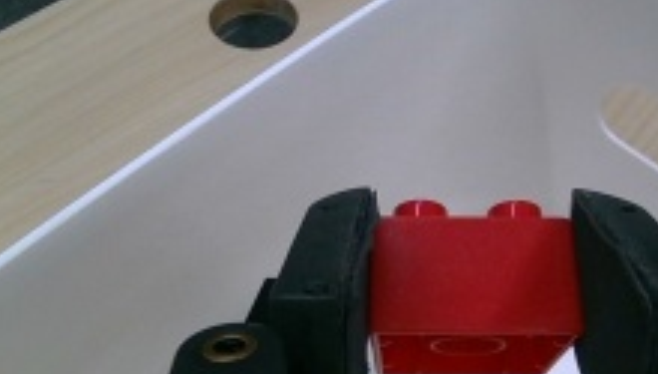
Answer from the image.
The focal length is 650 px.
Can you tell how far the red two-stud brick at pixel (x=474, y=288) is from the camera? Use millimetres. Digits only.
90
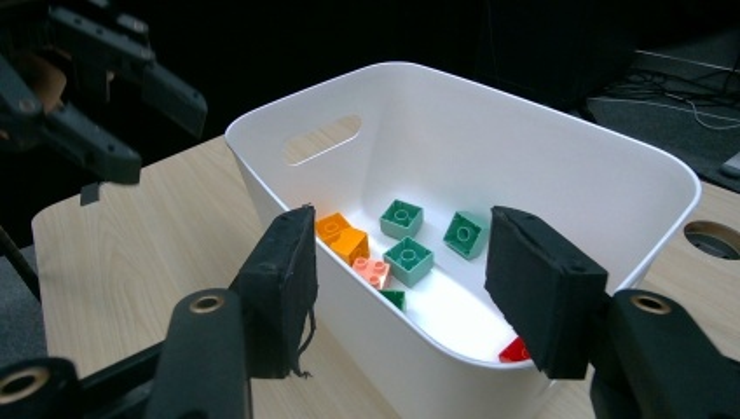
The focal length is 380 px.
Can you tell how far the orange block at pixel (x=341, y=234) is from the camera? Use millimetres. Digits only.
345
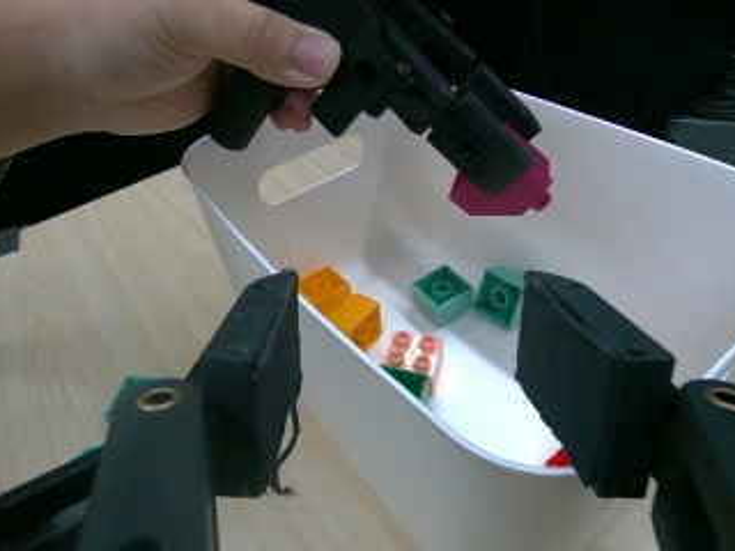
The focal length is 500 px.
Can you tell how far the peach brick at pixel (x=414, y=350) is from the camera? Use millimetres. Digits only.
312
